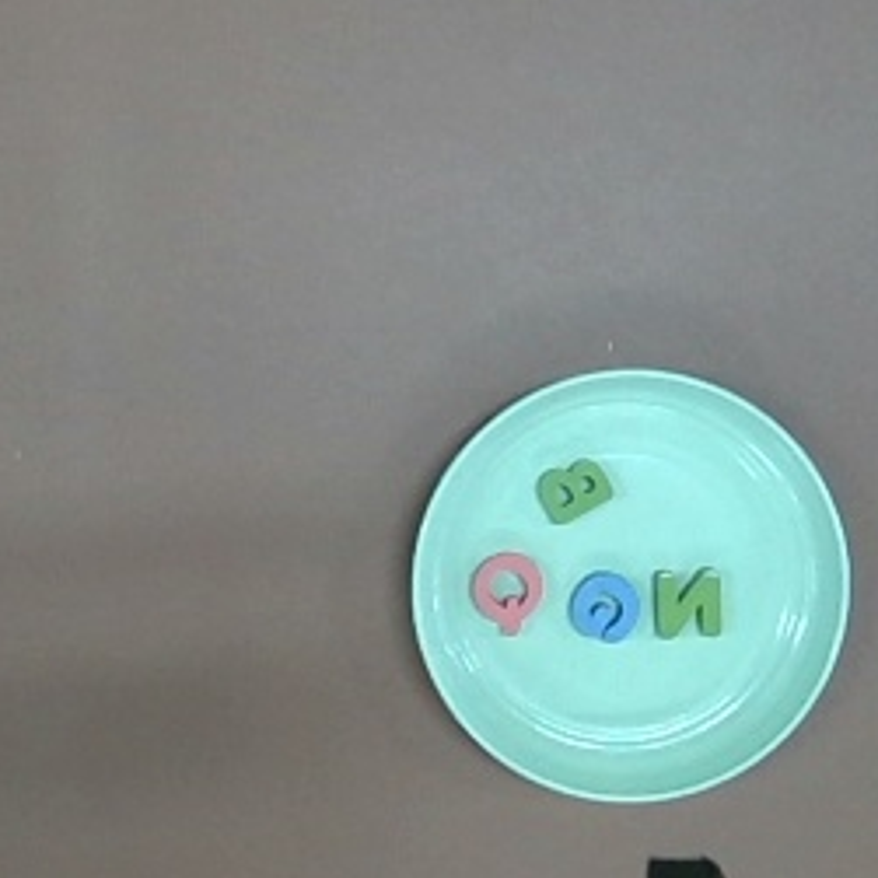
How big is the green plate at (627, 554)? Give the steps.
Actual span ≈ 19.7 cm
Opposite edges: (414, 585), (848, 585)
Apparent span = 848 - 414 = 434 px
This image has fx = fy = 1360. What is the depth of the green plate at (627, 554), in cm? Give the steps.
Depth = focal length · actual span / apparent span = 1360 · 19.7 / 434 = 61.7 cm
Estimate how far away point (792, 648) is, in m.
0.620
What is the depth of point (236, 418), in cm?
63.8
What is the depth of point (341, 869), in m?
0.644
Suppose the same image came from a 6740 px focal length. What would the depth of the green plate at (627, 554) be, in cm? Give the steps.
Depth = focal length · actual span / apparent span = 6740 · 19.7 / 434 = 305.9 cm
